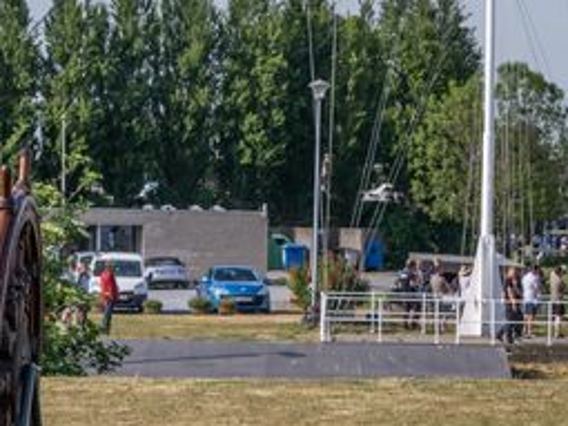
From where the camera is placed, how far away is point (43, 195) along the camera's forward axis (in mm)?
24017

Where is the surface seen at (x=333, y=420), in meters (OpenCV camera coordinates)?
(0.35, 1.46, 15.32)

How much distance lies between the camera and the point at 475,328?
3975cm

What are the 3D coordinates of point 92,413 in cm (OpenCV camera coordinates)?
(-135, 142, 1551)

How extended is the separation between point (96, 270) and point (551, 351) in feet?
83.4

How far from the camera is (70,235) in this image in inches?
941

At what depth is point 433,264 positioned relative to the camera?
66922 mm

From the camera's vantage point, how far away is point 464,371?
28.4 m

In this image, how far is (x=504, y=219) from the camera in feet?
203

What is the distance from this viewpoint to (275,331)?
1958 inches

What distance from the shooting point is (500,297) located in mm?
41060

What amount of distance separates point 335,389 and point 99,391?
1941mm

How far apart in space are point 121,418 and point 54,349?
8683 mm

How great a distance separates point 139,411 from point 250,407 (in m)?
0.94

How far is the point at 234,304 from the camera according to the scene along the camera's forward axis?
60938 mm

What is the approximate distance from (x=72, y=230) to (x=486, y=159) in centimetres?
2063

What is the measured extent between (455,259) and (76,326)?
5211 centimetres

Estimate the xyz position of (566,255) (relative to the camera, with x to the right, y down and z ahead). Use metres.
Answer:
(9.58, 1.44, 73.25)
